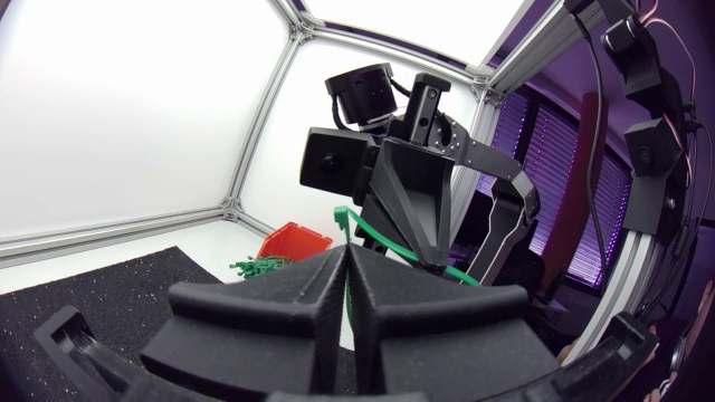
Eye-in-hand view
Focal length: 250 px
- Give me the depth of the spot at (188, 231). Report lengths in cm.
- 64.0 cm.
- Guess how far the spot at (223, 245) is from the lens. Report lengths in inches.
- 26.5 in.
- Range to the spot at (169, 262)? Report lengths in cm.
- 44.0 cm.
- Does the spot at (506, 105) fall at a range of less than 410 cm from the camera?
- Yes.
